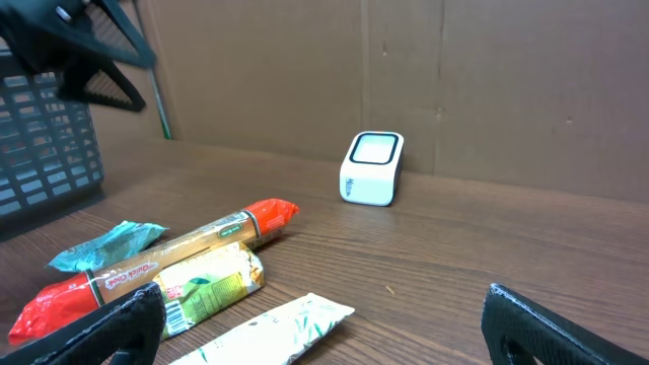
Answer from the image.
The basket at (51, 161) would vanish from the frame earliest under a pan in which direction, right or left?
right
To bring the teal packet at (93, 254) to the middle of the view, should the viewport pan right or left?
left
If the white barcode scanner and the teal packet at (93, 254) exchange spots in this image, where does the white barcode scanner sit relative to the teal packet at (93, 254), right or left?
left
